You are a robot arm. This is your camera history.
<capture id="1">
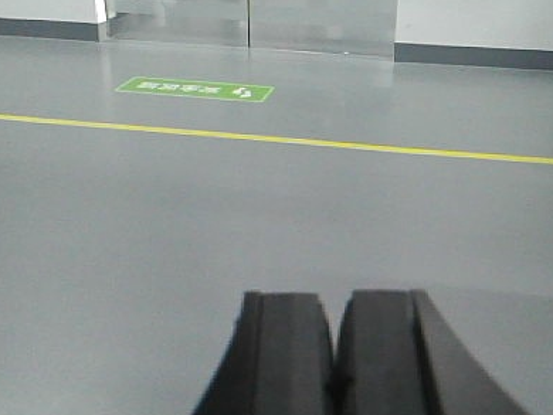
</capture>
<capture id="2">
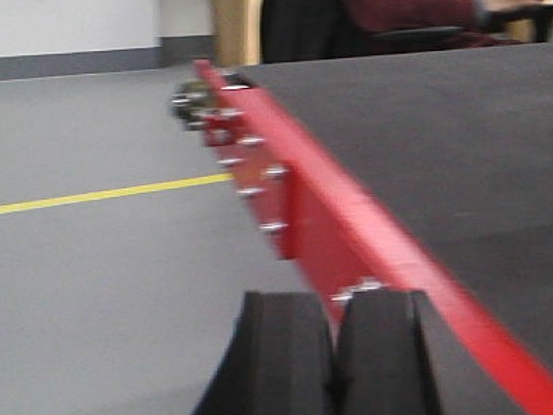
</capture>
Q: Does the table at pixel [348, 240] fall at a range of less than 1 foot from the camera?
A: no
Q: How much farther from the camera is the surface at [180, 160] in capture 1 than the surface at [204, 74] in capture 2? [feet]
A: 5.4 feet
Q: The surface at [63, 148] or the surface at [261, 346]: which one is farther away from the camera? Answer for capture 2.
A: the surface at [63, 148]
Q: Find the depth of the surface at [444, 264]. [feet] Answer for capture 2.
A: 1.7 feet
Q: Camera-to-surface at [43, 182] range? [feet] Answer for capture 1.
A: 8.0 feet
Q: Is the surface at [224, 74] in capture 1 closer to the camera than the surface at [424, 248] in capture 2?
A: no
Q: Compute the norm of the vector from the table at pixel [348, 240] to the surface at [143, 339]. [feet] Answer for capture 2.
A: 3.8 feet
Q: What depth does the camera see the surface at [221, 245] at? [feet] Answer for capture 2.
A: 6.6 feet
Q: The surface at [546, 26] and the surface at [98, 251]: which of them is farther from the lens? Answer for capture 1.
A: the surface at [546, 26]
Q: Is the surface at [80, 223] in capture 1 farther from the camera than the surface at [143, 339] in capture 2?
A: yes
